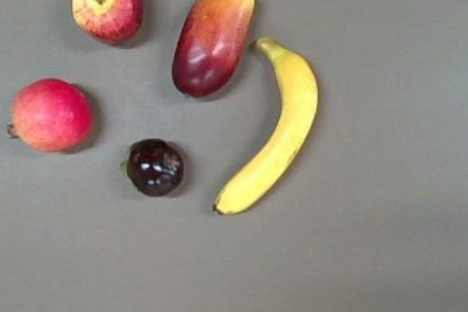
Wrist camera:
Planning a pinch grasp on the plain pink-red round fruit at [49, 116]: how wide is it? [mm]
79
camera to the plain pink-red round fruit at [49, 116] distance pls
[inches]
22.1
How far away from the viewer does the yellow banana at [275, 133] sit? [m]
0.581
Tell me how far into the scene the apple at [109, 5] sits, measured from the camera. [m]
0.546
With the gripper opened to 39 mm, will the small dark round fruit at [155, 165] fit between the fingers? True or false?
False.
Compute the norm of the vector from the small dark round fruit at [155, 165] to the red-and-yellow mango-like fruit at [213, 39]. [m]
0.137
